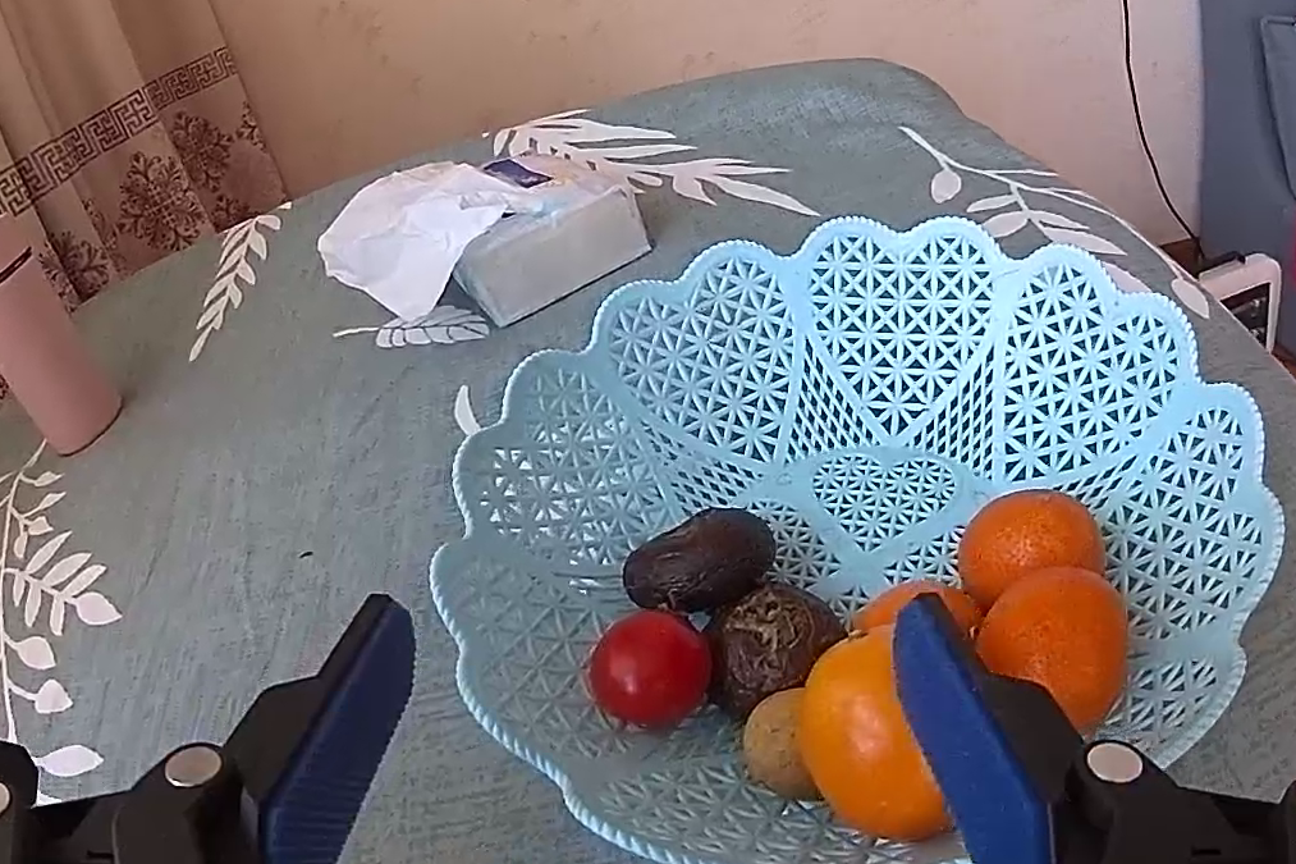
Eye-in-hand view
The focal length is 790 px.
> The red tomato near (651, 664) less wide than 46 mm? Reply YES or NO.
YES
